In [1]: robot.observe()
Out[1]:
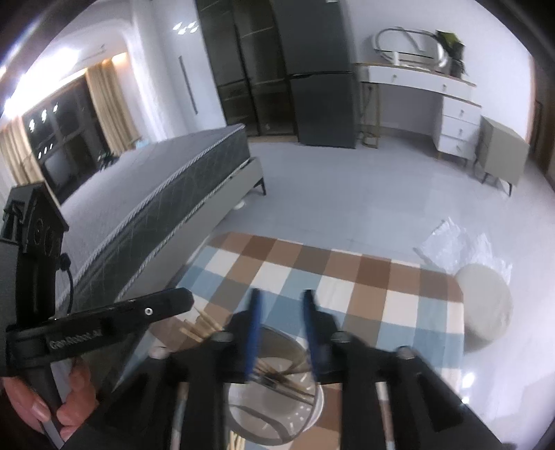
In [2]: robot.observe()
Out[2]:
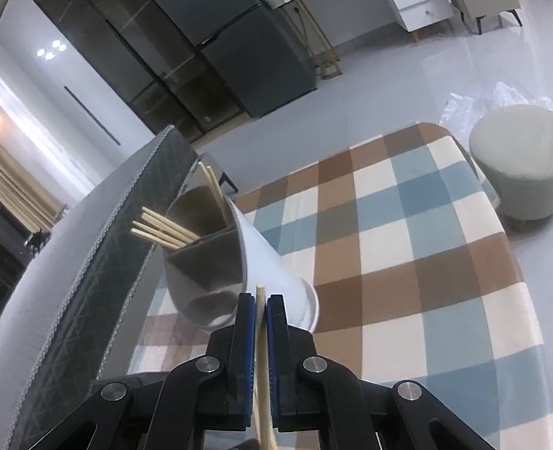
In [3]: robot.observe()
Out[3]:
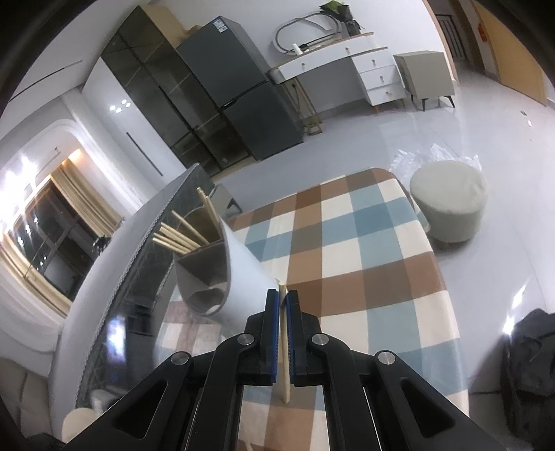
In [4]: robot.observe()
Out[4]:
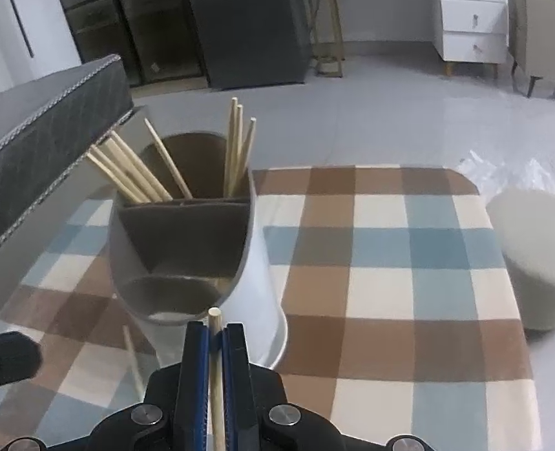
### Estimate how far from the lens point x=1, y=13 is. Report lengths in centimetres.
190.2 cm

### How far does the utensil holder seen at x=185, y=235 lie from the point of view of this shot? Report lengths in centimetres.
28.1 cm

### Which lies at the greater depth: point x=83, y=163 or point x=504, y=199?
point x=83, y=163

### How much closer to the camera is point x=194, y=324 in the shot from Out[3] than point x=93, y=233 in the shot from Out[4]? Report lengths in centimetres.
12.5 cm

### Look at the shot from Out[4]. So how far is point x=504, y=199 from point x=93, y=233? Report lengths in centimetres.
75.1 cm

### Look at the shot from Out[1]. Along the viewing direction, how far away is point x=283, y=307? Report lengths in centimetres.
36.6 cm

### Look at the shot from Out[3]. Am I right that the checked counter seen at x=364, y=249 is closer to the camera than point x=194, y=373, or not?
no

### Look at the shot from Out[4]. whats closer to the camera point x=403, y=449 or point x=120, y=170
point x=403, y=449

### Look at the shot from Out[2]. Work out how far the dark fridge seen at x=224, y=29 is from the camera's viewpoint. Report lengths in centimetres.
153.8 cm

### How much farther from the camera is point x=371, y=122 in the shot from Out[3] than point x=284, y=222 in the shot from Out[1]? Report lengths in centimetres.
36.6 cm

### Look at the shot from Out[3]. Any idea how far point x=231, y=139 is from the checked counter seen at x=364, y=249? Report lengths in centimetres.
202.5 cm

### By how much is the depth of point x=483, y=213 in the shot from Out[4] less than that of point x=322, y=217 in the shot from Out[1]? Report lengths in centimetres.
62.6 cm

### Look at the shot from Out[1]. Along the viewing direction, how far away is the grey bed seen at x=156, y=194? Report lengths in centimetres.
63.6 cm

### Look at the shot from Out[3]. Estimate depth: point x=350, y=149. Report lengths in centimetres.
131.4 cm

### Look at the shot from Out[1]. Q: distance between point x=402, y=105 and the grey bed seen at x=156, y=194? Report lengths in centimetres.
212.2 cm

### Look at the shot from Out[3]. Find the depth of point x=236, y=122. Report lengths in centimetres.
166.0 cm

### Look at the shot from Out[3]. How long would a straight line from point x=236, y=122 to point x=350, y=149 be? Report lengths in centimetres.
103.2 cm

